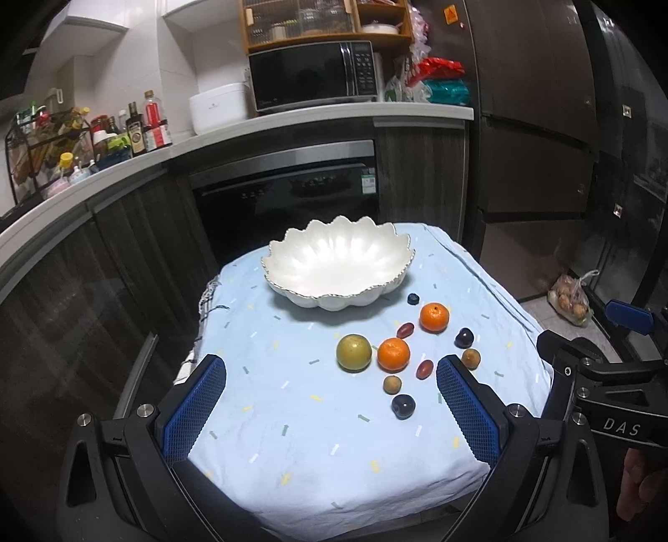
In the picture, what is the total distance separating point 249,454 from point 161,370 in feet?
1.40

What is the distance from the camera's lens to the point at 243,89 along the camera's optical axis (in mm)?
738

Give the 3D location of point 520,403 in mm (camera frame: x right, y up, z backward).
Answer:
(244, -154, -237)

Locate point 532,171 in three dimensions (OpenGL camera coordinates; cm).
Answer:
(69.8, 38.8, -62.1)

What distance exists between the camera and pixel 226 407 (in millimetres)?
299

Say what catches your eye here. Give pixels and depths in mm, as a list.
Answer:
- light blue cloth [292, 417]: 284 mm
- green round fruit [354, 352]: 318 mm
- white scalloped bowl [338, 263]: 546 mm

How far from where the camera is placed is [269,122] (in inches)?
23.05

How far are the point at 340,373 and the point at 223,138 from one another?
67.3 cm

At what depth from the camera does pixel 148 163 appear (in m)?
0.49

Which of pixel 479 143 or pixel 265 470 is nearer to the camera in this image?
pixel 265 470

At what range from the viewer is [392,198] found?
2.574ft

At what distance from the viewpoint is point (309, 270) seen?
0.53 metres

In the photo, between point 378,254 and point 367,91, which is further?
point 367,91

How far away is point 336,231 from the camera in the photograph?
0.59 metres

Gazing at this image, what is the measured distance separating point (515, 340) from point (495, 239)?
58.7 centimetres

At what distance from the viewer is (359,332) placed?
0.39 meters

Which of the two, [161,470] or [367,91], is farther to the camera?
[367,91]

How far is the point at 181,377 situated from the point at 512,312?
56.0 centimetres
